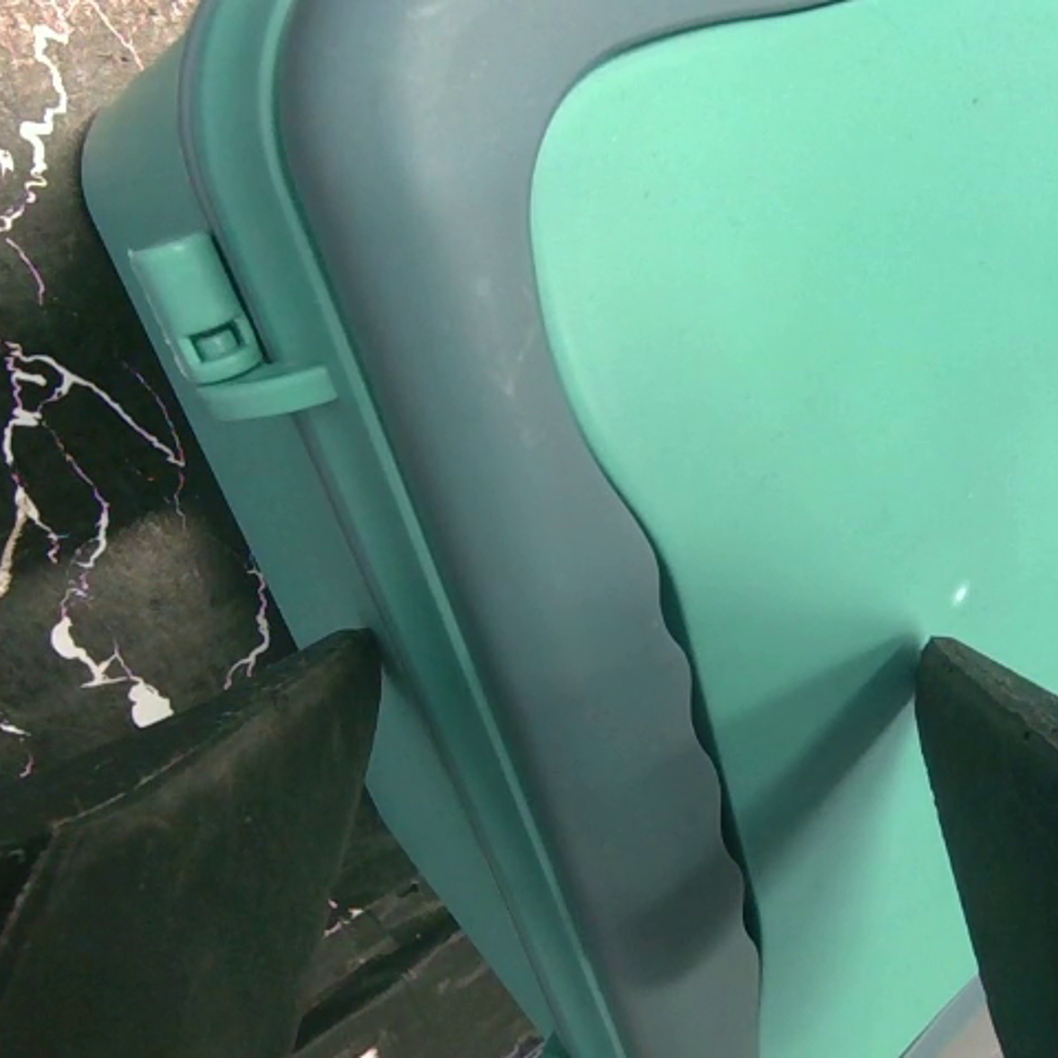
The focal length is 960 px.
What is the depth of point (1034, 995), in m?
0.102
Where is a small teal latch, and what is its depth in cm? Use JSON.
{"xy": [210, 336], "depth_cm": 10.4}
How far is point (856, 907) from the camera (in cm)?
15.3
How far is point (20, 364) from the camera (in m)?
0.197
